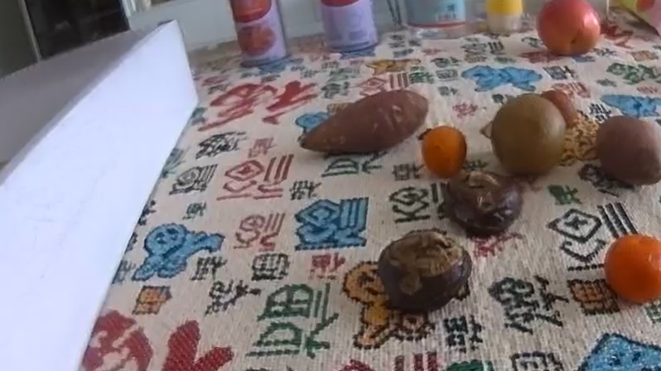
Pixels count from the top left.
Would a person facing the camera need to reach to their left to get the red apple at (x=565, y=22)?
=> Yes.
Which side of the green-brown round fruit at (x=528, y=127), right or left in the camera view, faces away from the sweet potato at (x=381, y=119)?
=> Right.
Looking at this photo, which side of the sweet potato at (x=381, y=119) holds the red apple at (x=565, y=22), left or right?
=> Right.
If the red apple at (x=565, y=22) and the green-brown round fruit at (x=528, y=127) swapped places, would the red apple at (x=565, y=22) look smaller to the camera afterward?
=> No.
